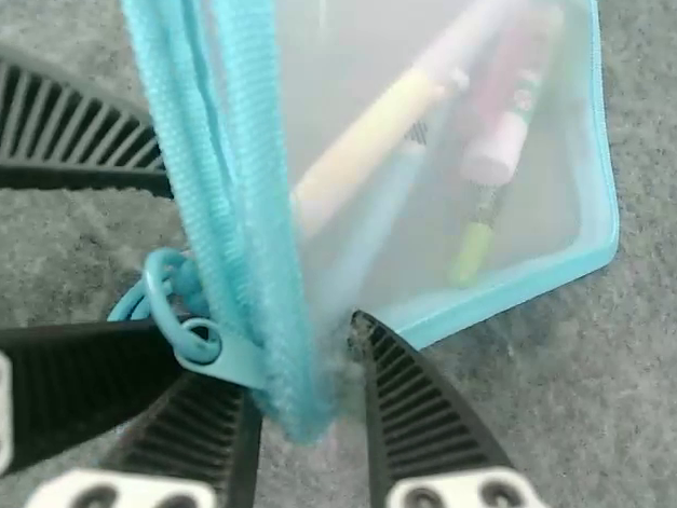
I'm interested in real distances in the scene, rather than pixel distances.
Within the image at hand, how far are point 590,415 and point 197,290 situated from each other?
19.3 cm

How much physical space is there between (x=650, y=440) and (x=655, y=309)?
6.0cm

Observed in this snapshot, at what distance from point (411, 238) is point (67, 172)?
0.394 ft

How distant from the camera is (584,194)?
0.211 metres

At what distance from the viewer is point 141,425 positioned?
0.088m

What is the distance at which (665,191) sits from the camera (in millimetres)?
231

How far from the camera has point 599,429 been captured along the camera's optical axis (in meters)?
0.214

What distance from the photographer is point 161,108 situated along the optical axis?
0.287 ft

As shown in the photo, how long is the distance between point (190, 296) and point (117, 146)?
4.2cm

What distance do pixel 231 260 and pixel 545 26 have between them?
19.6cm

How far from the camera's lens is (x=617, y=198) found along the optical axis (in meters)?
0.227

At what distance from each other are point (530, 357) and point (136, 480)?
18.1cm

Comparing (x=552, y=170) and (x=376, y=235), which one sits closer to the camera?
(x=376, y=235)

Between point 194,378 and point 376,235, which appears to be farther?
point 376,235

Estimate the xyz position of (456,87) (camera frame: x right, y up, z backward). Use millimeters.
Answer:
(48, 68, -200)

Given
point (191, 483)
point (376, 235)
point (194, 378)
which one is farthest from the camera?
point (376, 235)

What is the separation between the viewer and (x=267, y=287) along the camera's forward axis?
0.309 feet

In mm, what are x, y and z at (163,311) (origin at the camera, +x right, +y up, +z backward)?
(-32, -10, -89)

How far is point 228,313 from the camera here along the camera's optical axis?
98 millimetres

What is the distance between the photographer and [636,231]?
226 mm

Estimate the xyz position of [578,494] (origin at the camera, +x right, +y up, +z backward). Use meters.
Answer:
(0.104, -0.105, -0.210)

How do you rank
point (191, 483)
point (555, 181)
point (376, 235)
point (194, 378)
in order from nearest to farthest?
1. point (191, 483)
2. point (194, 378)
3. point (376, 235)
4. point (555, 181)

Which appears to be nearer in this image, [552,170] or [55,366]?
[55,366]
